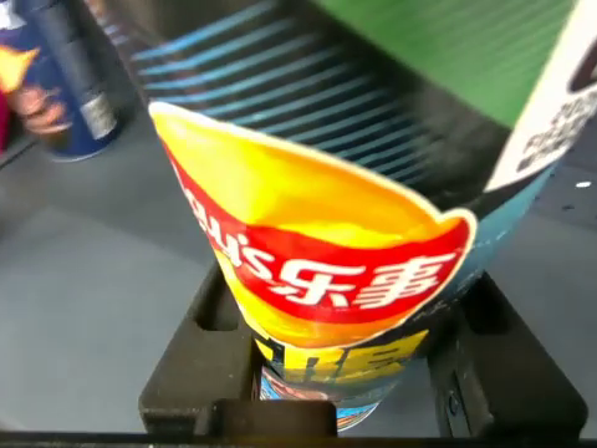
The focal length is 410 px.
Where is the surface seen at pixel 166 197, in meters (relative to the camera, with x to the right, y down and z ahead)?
(-0.106, -0.022, 0.335)

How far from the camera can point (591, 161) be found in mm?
283

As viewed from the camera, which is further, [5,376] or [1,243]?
[1,243]

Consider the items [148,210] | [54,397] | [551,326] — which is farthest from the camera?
[148,210]

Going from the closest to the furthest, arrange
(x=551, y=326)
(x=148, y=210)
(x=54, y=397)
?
(x=54, y=397), (x=551, y=326), (x=148, y=210)

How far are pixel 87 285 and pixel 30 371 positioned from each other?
0.060 m

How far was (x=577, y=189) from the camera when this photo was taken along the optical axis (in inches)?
11.80

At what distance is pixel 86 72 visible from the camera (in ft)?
1.048

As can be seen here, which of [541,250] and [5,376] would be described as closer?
[5,376]

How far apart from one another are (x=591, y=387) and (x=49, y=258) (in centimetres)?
35.9

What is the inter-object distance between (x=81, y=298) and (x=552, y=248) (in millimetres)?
338

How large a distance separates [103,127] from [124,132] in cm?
3.3

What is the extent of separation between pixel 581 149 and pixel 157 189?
0.317 m

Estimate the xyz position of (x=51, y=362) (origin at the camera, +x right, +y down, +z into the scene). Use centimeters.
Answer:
(-14.1, 8.0, 23.9)

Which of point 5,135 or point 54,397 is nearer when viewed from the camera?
point 54,397

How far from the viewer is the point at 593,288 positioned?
288 mm

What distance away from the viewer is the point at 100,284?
0.277 m

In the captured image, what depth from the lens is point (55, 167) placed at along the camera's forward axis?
0.355m

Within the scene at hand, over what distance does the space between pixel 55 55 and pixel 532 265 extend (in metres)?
0.375

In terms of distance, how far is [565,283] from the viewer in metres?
0.290

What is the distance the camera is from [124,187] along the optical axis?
1.118 ft

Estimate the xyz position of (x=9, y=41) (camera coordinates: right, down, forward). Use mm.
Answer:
(-193, -122, 278)

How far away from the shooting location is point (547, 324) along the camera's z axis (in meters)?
0.269
